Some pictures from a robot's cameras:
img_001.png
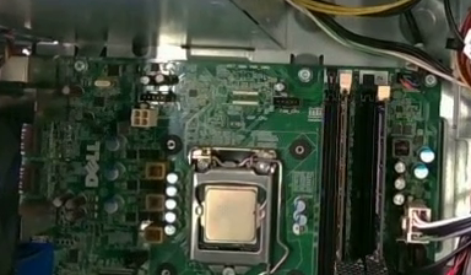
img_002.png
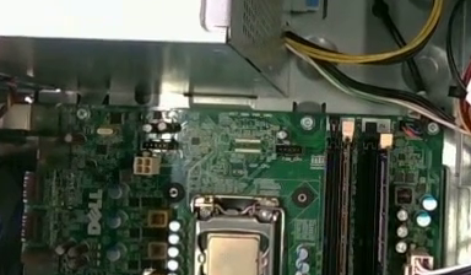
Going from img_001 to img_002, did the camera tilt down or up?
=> up
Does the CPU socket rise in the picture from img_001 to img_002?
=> no
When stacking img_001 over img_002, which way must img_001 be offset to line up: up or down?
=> down
